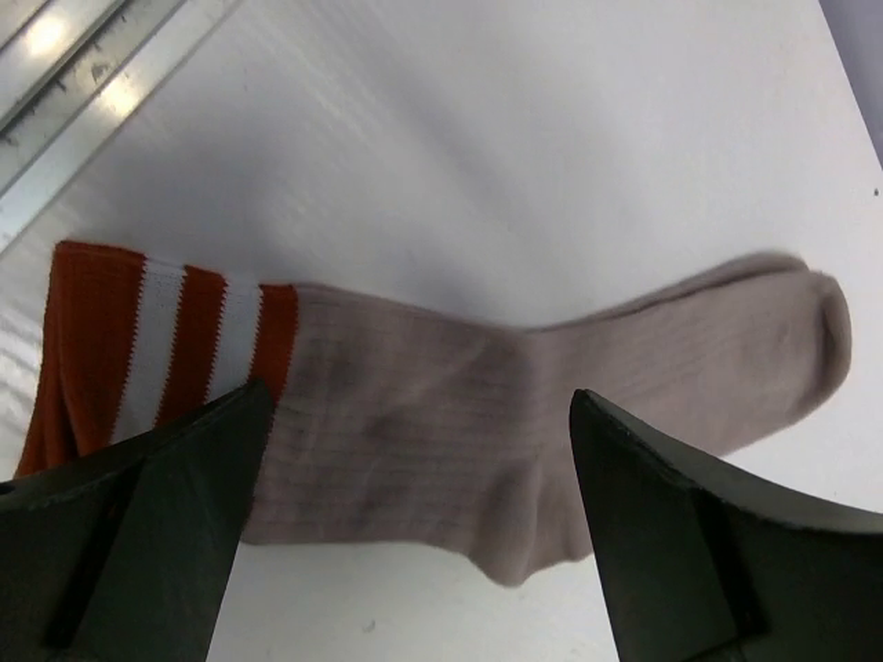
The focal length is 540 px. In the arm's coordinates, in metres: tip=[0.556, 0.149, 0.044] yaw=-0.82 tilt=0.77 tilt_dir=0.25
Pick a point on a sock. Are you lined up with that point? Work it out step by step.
Sock: pixel (421, 421)
Going straight down, the gripper lands at: (400, 383)
Error right in the picture ≈ 0.007 m
Error up in the picture ≈ -0.013 m
Picture right, in the arm's axes = (cos(yaw), sin(yaw)) = (cos(-0.82), sin(-0.82)) = (0.682, -0.731)
Picture up, in the arm's axes = (-sin(yaw), cos(yaw)) = (0.731, 0.682)
Move = error right × picture right + error up × picture up = 0.007 × (0.682, -0.731) + (-0.013) × (0.731, 0.682) = (-0.005, -0.014) m
New position = tip + move = (0.556, 0.149) + (-0.005, -0.014) = (0.551, 0.135) m
Length of the move = √((-0.005)² + (-0.014)²) = 0.015 m
Lined up (within 0.02 m)? 0.015 < 0.02, so yes
